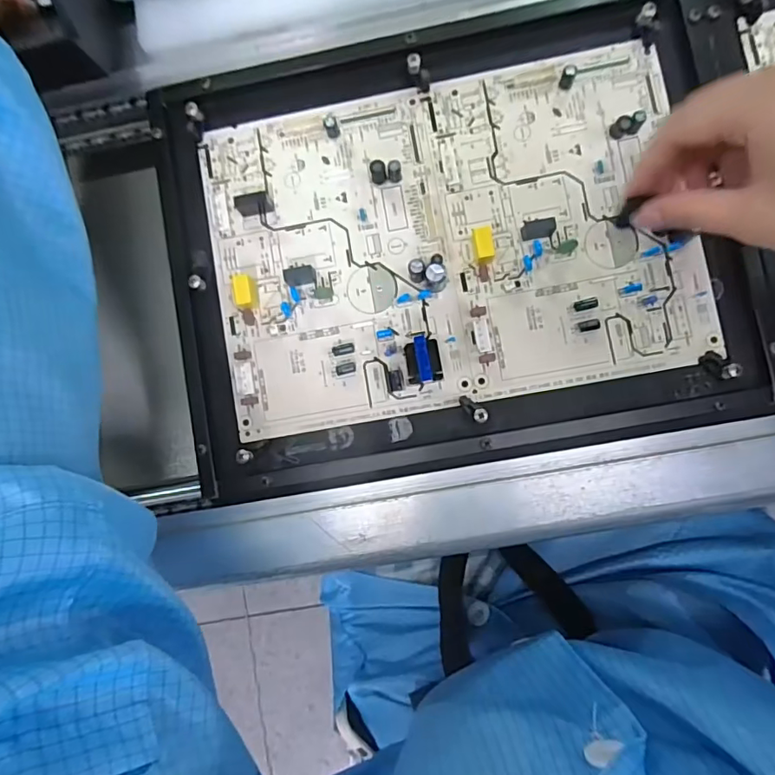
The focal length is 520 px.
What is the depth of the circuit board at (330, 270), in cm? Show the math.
Edges: (306, 111), (361, 423)
Real span ~ 19.1 cm
Span in pixels = sqrt((361 - 306)**2 + (423 - 111)**2) = 317 px
Distance = focal length * real span / span in pixels = 520 * 19.1 / 317 = 31.3 cm
